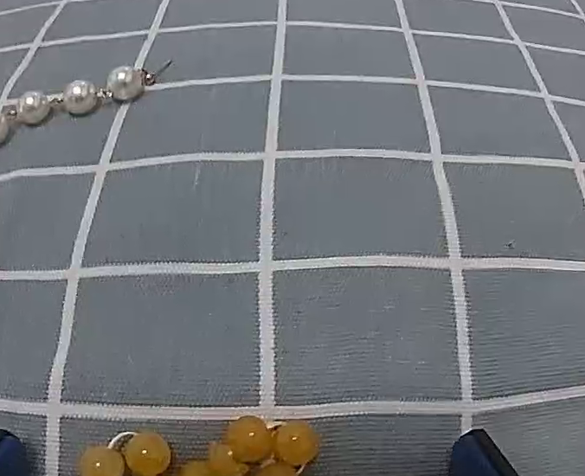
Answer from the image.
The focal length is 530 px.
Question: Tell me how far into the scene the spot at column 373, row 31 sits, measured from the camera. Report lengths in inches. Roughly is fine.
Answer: Approximately 8 inches.

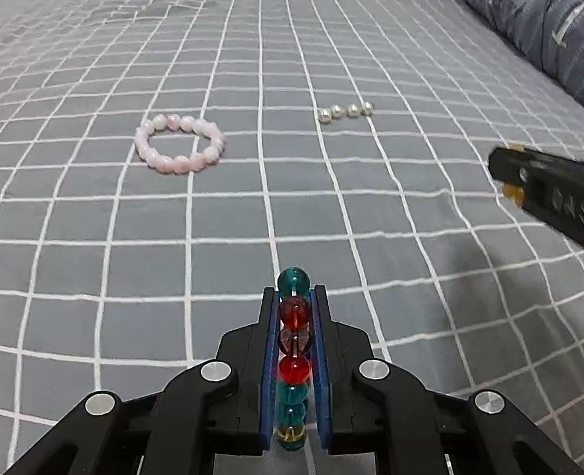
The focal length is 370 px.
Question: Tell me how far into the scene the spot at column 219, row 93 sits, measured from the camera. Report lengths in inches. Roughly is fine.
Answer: Approximately 13 inches.

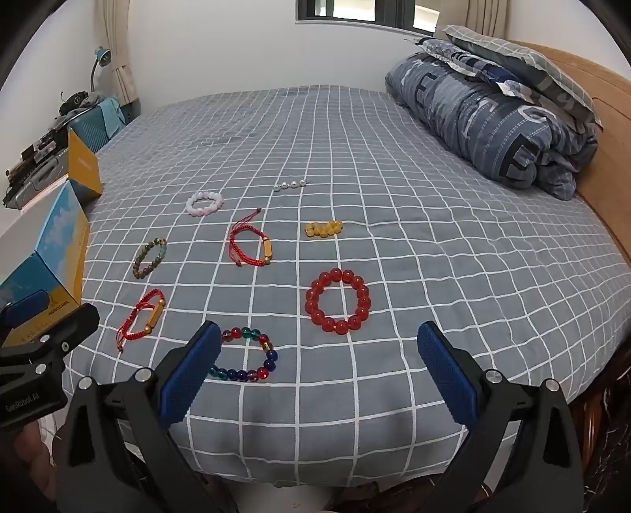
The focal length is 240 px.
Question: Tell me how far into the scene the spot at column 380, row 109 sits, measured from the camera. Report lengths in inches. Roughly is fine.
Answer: Approximately 34 inches.

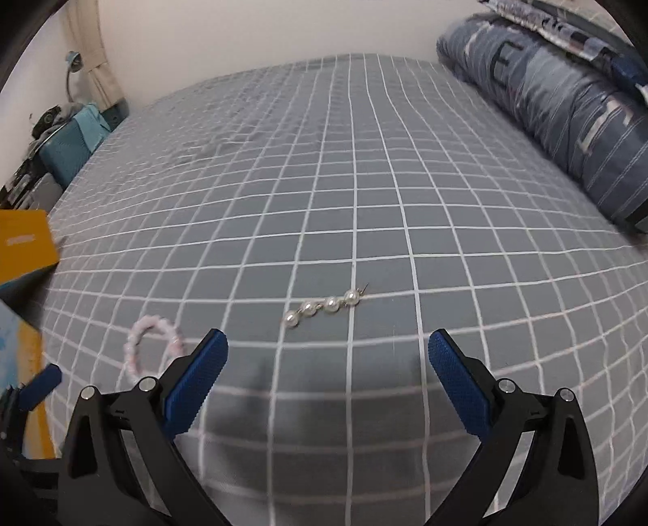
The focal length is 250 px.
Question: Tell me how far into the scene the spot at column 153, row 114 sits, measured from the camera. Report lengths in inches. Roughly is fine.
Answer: Approximately 25 inches.

